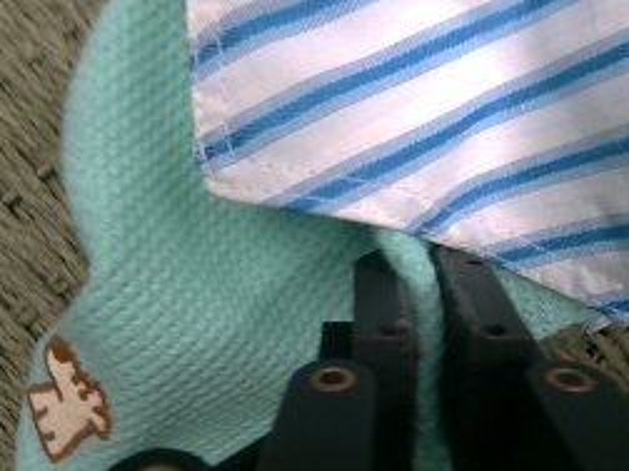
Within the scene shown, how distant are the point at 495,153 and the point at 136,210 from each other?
0.073 m

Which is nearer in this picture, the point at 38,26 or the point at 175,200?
the point at 175,200

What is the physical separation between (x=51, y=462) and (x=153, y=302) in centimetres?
3.5

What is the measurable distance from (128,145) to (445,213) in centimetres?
6.1

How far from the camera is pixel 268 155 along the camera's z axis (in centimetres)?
9.9

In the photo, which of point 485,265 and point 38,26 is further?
point 38,26

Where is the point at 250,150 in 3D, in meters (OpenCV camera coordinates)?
(-0.011, -0.015, 0.099)

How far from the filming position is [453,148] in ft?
0.356

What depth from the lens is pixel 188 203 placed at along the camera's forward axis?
0.371 ft

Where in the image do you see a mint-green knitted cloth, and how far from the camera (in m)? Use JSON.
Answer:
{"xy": [178, 335], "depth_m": 0.107}

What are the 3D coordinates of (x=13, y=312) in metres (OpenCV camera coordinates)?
(-0.074, 0.019, 0.141)

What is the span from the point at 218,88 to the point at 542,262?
0.238ft

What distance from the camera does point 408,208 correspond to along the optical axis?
0.103 m

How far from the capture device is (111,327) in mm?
106

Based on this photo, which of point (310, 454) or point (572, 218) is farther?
point (572, 218)

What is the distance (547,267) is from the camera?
109mm

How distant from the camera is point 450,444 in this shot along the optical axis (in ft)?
0.266

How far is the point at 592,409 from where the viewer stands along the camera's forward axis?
0.202 ft

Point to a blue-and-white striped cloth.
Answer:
(490, 98)
